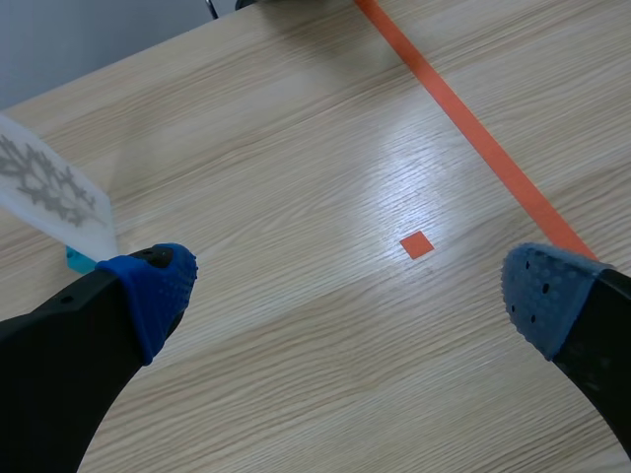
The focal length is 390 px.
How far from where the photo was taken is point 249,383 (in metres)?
0.292

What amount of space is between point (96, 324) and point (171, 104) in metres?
0.411

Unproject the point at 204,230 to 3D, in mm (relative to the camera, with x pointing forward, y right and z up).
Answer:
(355, -105, 13)

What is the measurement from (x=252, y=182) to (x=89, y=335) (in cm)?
30.3

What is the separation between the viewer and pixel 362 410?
272 mm

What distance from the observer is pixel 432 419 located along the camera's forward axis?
26.2 cm

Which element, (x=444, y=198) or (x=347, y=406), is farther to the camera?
(x=444, y=198)

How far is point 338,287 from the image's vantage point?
0.311 m

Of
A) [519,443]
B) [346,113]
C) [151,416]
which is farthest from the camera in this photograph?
[346,113]

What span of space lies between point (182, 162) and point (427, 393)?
0.310 meters

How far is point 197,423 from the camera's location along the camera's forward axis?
0.941ft

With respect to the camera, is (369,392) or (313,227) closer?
(369,392)

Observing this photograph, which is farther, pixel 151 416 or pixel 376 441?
pixel 151 416

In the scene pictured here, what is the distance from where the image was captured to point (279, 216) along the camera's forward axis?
0.348 m

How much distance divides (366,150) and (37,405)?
0.329 m

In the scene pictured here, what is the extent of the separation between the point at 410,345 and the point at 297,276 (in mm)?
105

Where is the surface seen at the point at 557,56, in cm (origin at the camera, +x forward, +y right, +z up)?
(36.3, 22.6, 17.8)

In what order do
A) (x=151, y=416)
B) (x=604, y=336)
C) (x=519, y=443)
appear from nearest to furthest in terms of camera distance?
1. (x=604, y=336)
2. (x=519, y=443)
3. (x=151, y=416)

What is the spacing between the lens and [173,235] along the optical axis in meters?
0.358

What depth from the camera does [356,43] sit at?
1.367ft

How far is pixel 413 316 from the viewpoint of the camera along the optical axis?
0.292 metres

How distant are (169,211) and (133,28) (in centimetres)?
57.3

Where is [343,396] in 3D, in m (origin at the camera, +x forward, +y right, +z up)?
(0.278, 0.018, -0.110)
